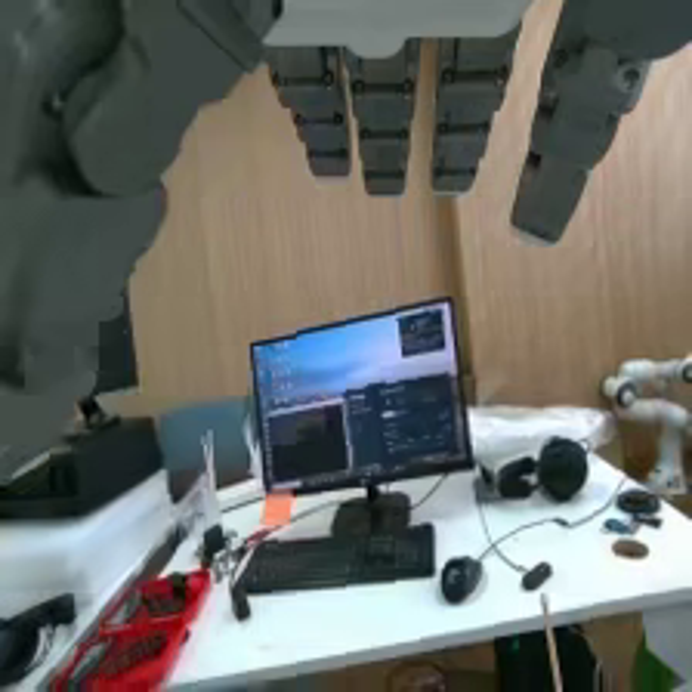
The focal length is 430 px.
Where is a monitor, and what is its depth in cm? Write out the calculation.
Position in the image: (362, 406)
Endpoints: (258, 411), (460, 384)
Size in the image = √((460 − 258)² + (411 − 384)²) = 204 px
Actual size ≈ 52.8 cm
Distance from the camera = focal length × actual size / size in the image = 430 × 52.8 / 204 = 111.3 cm
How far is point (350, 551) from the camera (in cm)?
94.9
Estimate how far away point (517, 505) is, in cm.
101.0
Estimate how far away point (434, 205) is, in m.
2.760
